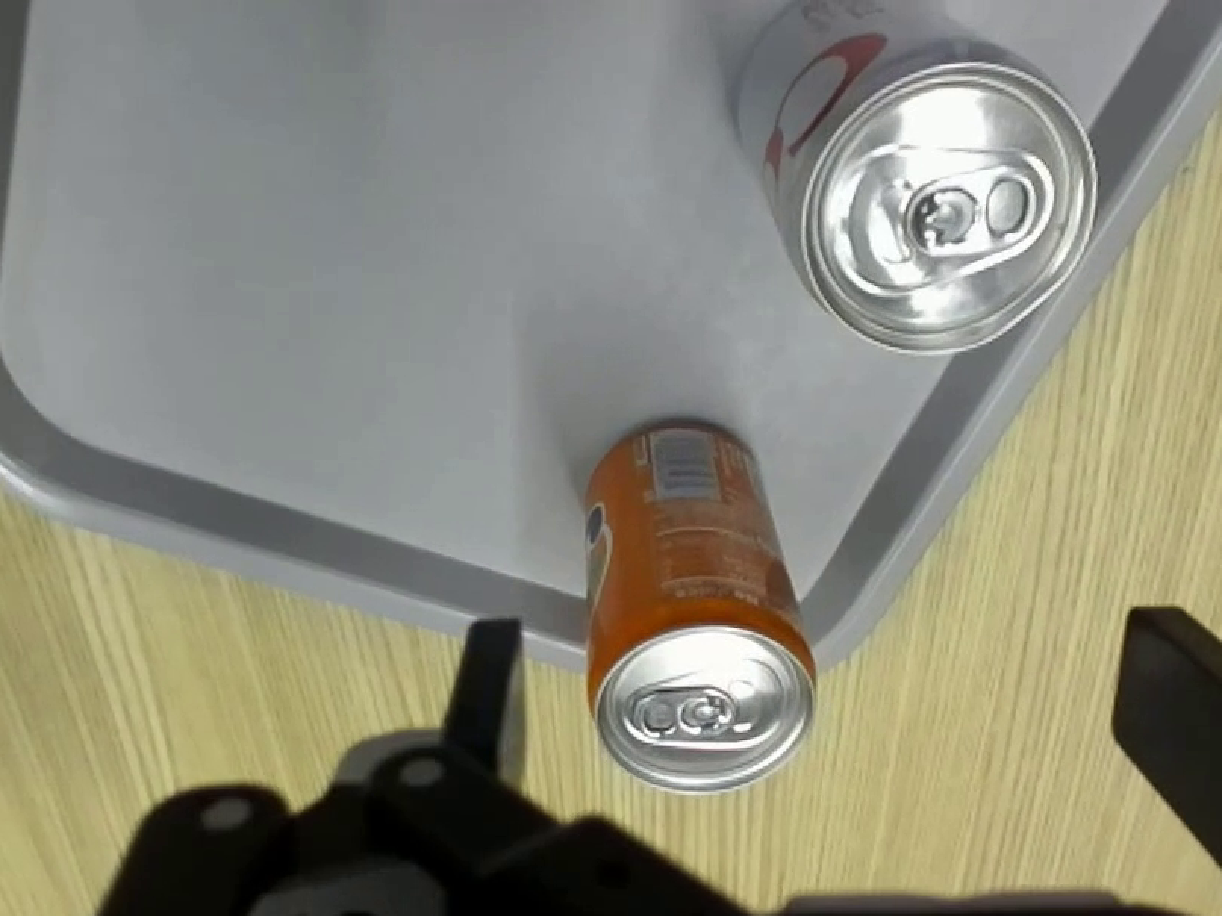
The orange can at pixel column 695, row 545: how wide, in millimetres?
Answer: That'd be about 53 millimetres.
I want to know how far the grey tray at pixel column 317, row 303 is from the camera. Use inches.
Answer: That's 12.6 inches.
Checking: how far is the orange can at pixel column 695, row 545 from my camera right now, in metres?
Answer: It's roughly 0.284 metres from the lens.
